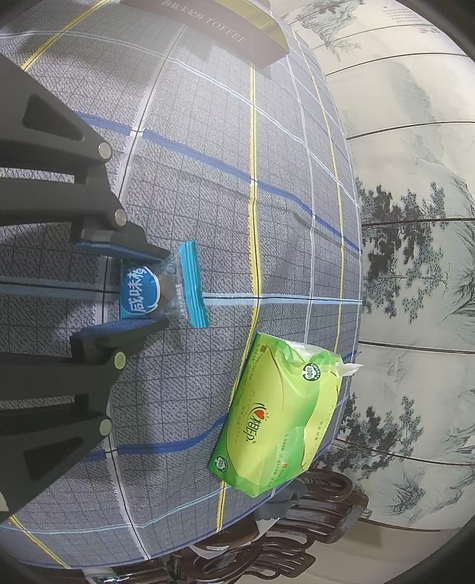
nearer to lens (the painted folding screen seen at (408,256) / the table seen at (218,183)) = table
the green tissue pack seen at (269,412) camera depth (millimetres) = 138
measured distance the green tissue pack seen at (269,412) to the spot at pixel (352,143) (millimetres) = 1188
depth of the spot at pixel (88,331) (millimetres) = 66
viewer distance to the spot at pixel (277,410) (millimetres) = 139
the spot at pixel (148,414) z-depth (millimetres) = 121
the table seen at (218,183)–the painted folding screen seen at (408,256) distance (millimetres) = 852
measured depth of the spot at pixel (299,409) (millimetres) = 139
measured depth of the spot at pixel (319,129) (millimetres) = 294
